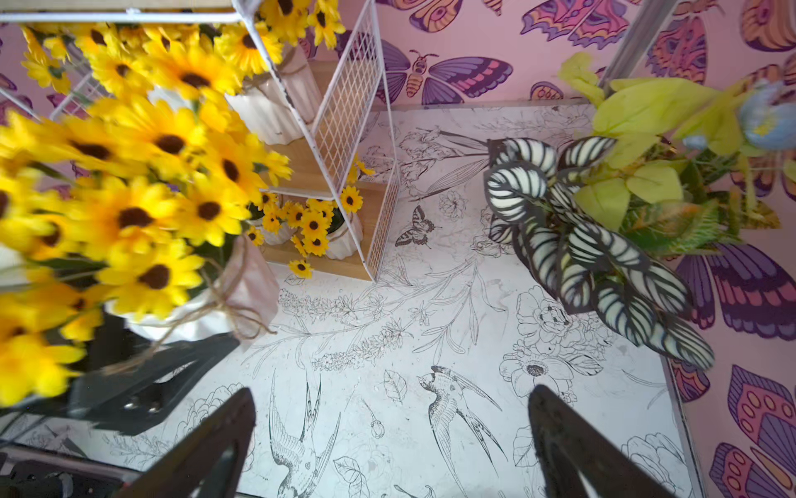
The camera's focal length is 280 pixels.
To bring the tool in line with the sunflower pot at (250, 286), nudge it left.
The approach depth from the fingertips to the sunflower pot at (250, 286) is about 4.2 inches.
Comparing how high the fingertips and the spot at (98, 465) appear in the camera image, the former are higher.
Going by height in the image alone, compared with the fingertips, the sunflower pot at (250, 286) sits higher.
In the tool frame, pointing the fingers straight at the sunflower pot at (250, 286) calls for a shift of 4.1 inches to the left and 1.1 inches down.
